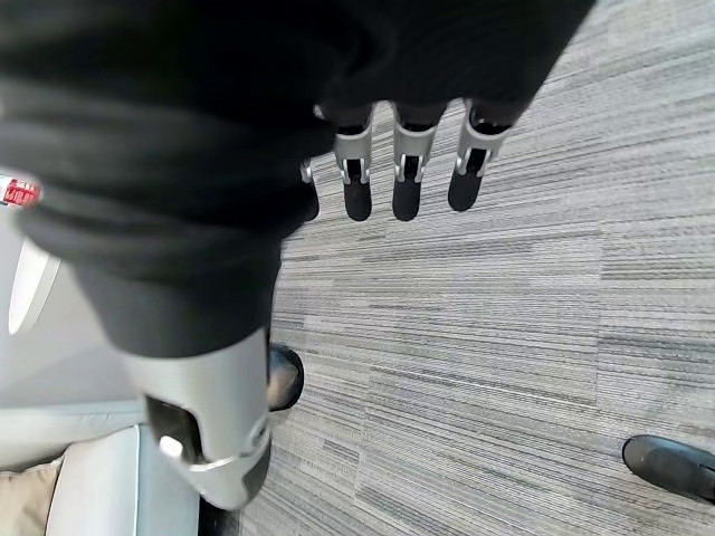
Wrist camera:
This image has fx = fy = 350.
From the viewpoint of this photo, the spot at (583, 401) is 22 in away.
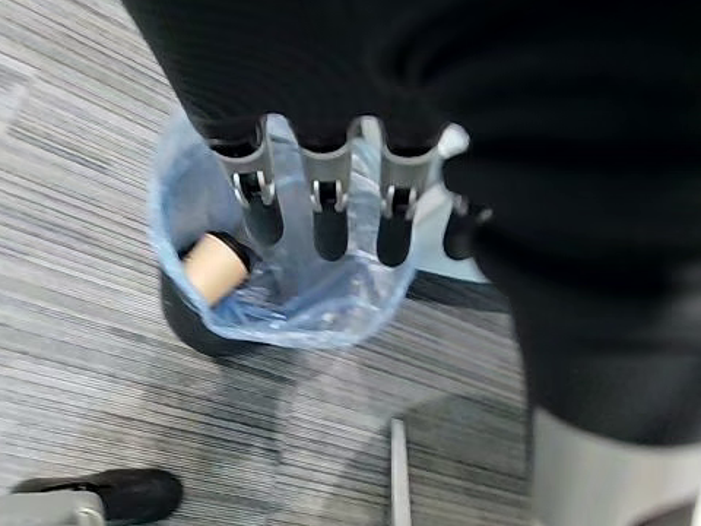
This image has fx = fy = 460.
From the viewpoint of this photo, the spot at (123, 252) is 25 in away.
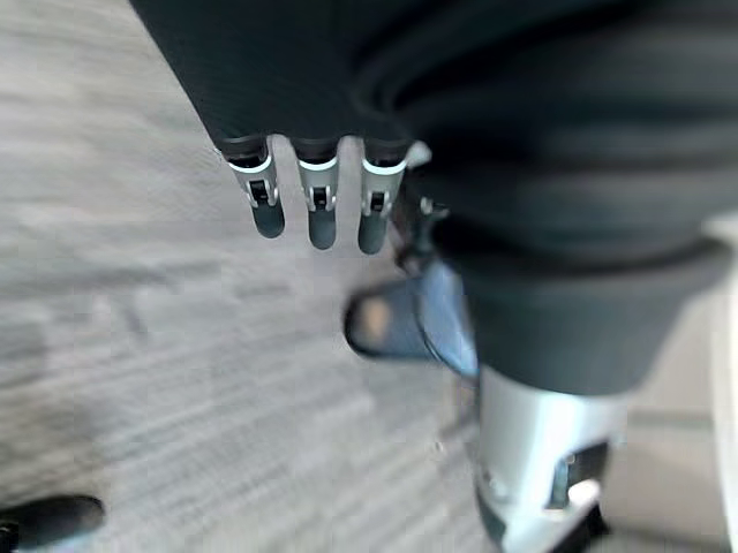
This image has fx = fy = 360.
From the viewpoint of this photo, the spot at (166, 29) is 3 in away.
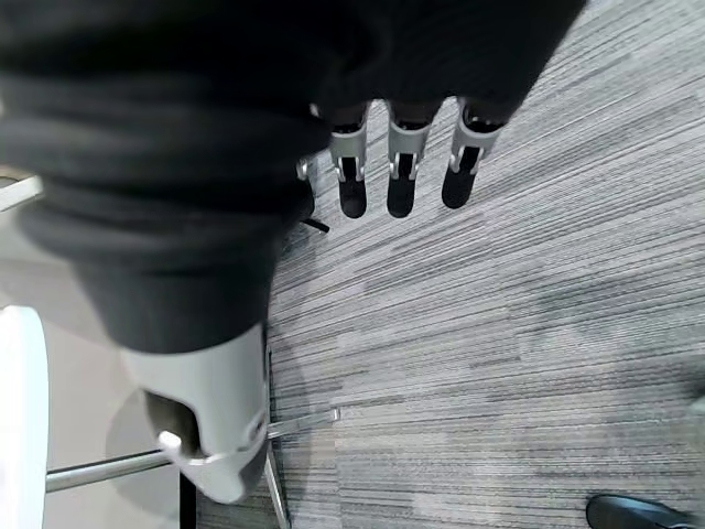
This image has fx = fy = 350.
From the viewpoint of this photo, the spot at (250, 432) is 4 in away.
